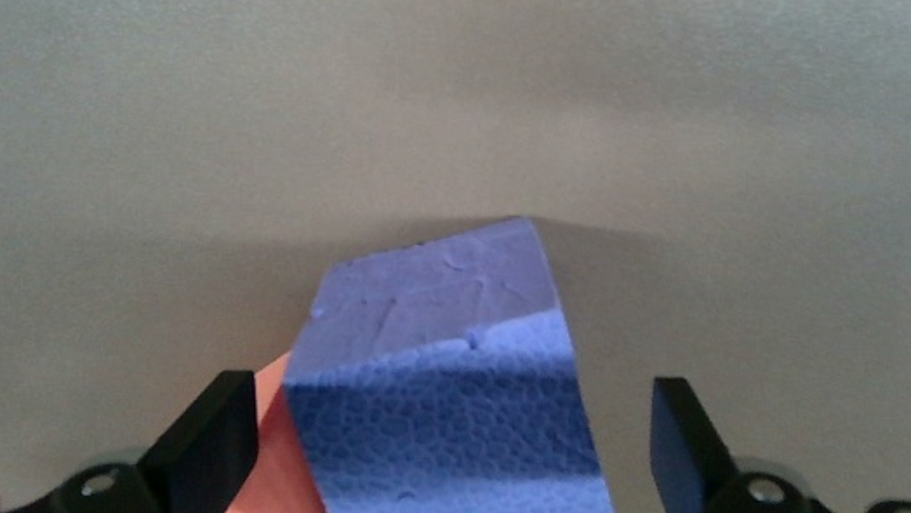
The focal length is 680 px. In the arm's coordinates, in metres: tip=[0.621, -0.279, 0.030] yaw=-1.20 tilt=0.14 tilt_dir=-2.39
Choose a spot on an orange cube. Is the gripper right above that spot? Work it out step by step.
Orange cube: pixel (268, 508)
Where the gripper would land: (455, 411)
Offset right in the picture ≈ -0.039 m
Offset up in the picture ≈ -0.006 m
Picture right, in the arm's axes = (cos(yaw), sin(yaw)) = (cos(-1.20), sin(-1.20)) = (0.362, -0.932)
Picture up, in the arm's axes = (-sin(yaw), cos(yaw)) = (0.932, 0.362)
Move = offset right × picture right + offset up × picture up = -0.039 × (0.362, -0.932) + (-0.006) × (0.932, 0.362) = (-0.020, 0.034) m
Goal = tip + move = (0.621, -0.279) + (-0.020, 0.034) = (0.601, -0.245) m
Length of the move = √((-0.020)² + 0.034²) = 0.039 m
Lined up (within 0.02 m)? 0.039 ≥ 0.02, so no
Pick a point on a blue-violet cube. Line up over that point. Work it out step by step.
Blue-violet cube: pixel (451, 411)
Where the gripper would land: (455, 411)
Offset right in the picture ≈ 0.000 m
Offset up in the picture ≈ 0.017 m
Picture right, in the arm's axes = (cos(yaw), sin(yaw)) = (cos(-1.20), sin(-1.20)) = (0.362, -0.932)
Picture up, in the arm's axes = (-sin(yaw), cos(yaw)) = (0.932, 0.362)
Move = offset right × picture right + offset up × picture up = 0.000 × (0.362, -0.932) + 0.017 × (0.932, 0.362) = (0.016, 0.006) m
Goal = tip + move = (0.621, -0.279) + (0.016, 0.006) = (0.637, -0.273) m
Length of the move = √(0.016² + 0.006²) = 0.017 m
Lined up before moving (within 0.02 m)? 0.017 < 0.02, so yes
